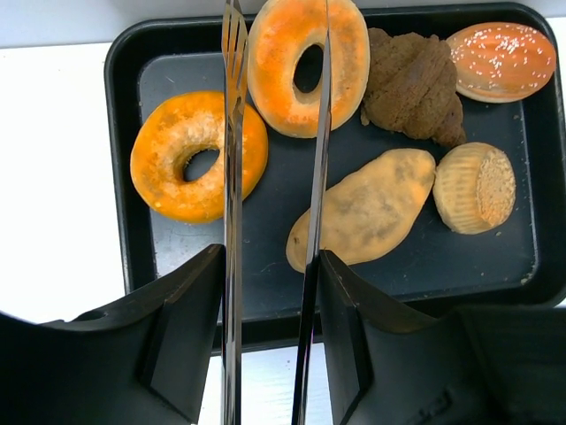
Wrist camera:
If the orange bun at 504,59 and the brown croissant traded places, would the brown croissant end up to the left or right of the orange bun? right
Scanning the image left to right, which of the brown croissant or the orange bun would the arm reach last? the orange bun
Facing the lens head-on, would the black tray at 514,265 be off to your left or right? left
